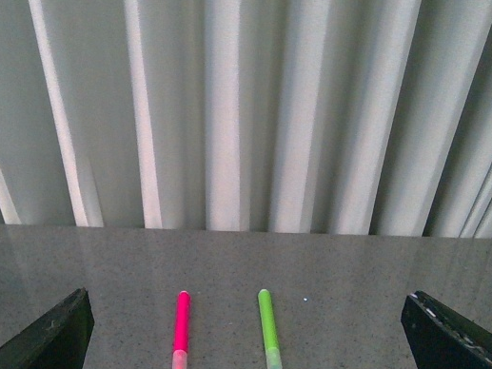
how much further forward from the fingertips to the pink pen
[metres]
0.269
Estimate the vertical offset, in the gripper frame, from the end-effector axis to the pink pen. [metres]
down: 0.264
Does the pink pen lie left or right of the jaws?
left
